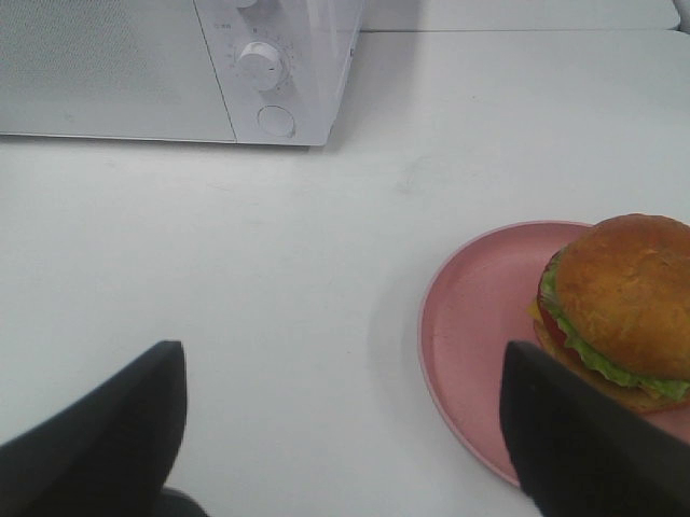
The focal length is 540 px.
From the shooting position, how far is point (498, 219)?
46.7cm

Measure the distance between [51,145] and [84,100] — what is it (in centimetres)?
9.3

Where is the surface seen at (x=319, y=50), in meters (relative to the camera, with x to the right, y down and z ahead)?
(-0.023, -0.164, 0.469)

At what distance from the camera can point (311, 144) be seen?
1.732 feet

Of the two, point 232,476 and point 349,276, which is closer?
point 232,476

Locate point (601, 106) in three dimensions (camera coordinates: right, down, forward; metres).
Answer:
(0.262, -0.136, 0.558)

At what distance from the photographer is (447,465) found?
13.30 inches

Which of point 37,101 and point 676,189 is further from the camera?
point 37,101

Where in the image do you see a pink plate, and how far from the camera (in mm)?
(475, 323), 386 mm

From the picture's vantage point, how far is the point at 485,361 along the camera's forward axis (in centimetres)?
36.8

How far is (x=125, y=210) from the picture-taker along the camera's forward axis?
515 mm

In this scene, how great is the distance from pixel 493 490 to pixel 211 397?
19.5 cm

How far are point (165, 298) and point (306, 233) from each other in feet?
0.425

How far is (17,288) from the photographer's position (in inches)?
18.20

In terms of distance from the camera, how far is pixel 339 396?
0.374m

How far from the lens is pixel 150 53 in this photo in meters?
0.478

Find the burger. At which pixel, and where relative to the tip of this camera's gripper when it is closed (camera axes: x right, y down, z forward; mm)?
(620, 311), offset (146, 8, 170)

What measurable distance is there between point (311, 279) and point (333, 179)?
0.395 ft
